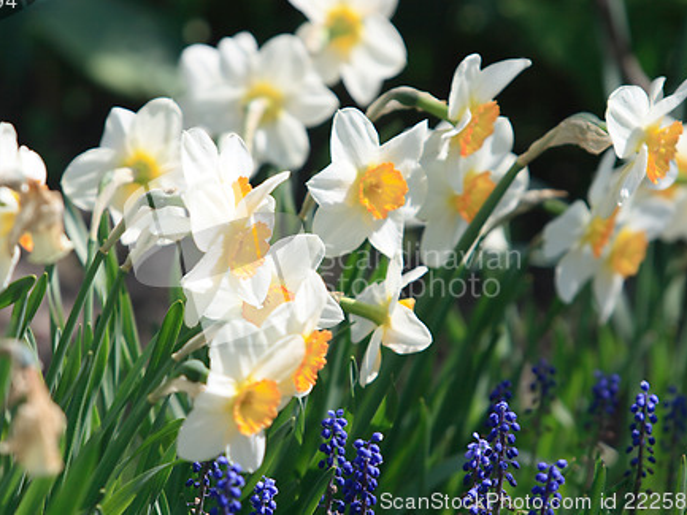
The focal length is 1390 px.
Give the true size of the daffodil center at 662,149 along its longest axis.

26mm

